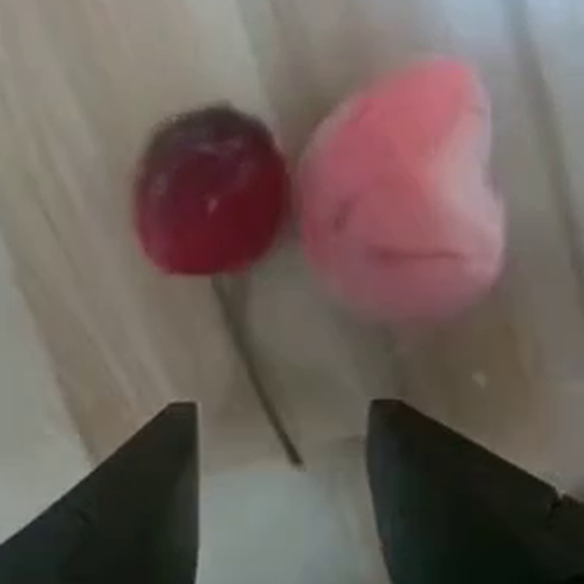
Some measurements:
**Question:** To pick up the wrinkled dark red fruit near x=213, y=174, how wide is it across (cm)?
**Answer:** The wrinkled dark red fruit near x=213, y=174: about 2 cm.

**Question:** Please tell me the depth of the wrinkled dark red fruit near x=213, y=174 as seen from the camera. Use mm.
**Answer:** Depth: 97 mm.

